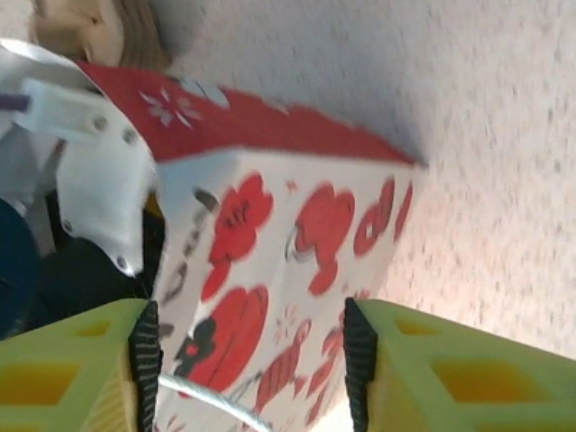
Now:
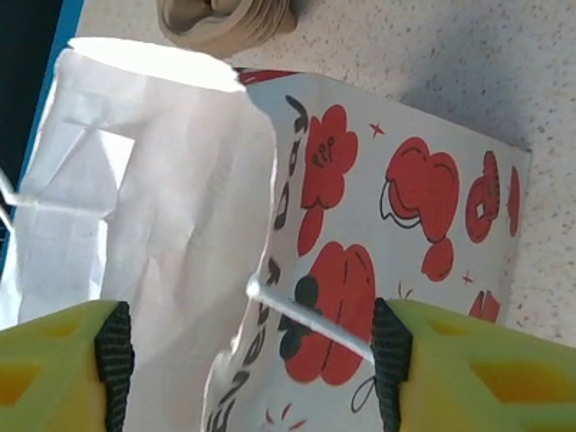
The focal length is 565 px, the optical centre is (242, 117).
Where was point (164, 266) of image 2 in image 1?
hidden
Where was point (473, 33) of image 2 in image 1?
[322, 27]
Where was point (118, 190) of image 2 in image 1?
hidden
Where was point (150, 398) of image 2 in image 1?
out of view
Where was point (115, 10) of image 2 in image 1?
out of view
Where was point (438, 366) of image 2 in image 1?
on the gripper
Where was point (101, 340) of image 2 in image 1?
on the gripper
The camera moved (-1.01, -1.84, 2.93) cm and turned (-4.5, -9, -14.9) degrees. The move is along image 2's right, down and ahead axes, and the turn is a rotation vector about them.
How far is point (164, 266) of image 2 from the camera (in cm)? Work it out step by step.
In image 1: hidden, so can't triangulate
Depth by eye ~ 29.9 cm
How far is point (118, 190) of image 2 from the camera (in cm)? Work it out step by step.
In image 1: hidden, so can't triangulate
Depth by eye ~ 27.8 cm
